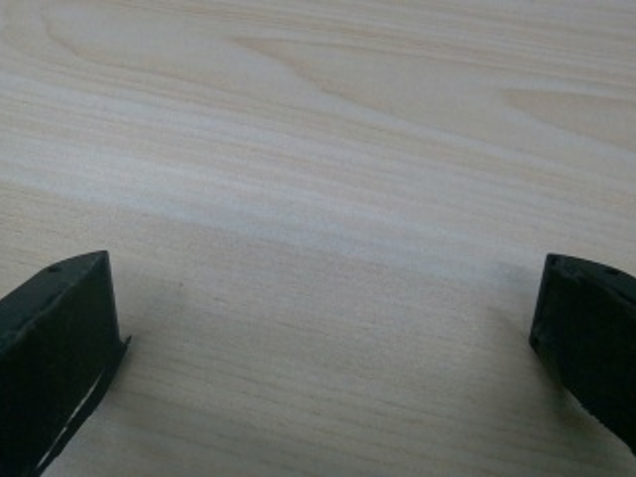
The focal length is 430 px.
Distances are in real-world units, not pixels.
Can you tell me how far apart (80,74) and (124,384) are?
98 mm

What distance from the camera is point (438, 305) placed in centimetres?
10.4

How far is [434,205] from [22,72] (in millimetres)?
132

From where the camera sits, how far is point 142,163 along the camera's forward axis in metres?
0.117

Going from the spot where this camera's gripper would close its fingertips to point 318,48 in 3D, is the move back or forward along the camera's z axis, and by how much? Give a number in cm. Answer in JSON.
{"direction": "forward", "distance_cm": 2.9}

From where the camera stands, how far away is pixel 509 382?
9.7 cm

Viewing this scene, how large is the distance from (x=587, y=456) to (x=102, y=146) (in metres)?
0.138

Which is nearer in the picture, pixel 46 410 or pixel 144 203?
pixel 46 410

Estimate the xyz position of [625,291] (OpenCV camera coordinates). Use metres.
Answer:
(0.048, 0.008, 0.071)

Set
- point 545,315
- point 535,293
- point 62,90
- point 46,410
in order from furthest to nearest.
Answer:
1. point 62,90
2. point 535,293
3. point 545,315
4. point 46,410

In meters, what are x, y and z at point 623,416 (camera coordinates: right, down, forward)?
(0.048, 0.028, 0.071)

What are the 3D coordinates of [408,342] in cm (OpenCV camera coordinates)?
(2.0, 2.4, 9.9)

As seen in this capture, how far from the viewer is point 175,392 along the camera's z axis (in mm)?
91

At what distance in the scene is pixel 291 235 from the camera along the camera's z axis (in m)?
0.110

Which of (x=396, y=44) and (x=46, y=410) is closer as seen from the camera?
(x=46, y=410)

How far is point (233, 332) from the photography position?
9.7 cm

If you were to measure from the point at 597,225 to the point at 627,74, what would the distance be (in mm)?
61

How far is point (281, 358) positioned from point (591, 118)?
11.5 centimetres

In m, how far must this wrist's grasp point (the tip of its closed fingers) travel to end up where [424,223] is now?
0.029

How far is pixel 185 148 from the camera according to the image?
0.120 m

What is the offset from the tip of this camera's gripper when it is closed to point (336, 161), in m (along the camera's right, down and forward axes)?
(0.005, -0.028, 0.009)

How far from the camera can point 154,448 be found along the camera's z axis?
0.085 meters

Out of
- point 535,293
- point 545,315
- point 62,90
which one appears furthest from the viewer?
point 62,90

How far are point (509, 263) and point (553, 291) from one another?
2.8cm

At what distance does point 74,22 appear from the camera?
0.141 meters

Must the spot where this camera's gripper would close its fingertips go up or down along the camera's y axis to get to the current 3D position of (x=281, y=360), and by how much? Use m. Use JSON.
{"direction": "down", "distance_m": 0.021}

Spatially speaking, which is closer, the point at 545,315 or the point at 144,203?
the point at 545,315
